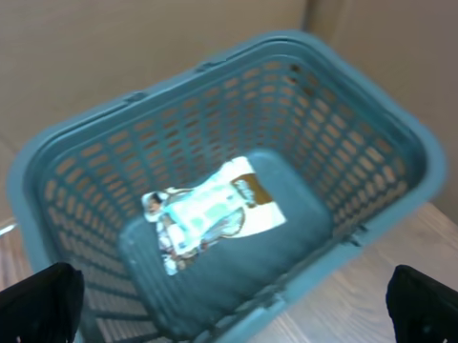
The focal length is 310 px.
[request] If the robot turned its wrist camera as little as possible so that the basket located at x=379, y=143 just slipped out of view, would it turn right or left?
[reply] left
[request] Suppose the basket located at x=379, y=143 and a cup placed at the exact middle of the image trade positions. Which way does the cup travel, right or left?
[reply] right
